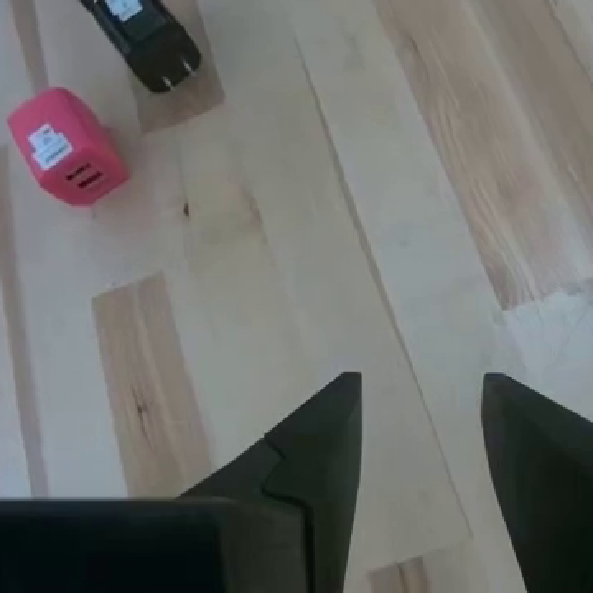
### Suppose the photo fades out column by column, beginning on the left. Is the pink charger gone before the middle of the picture?
A. yes
B. no
A

### Would taping a card over the left half of the image leave the pink charger mostly uncovered?
A. no
B. yes
A

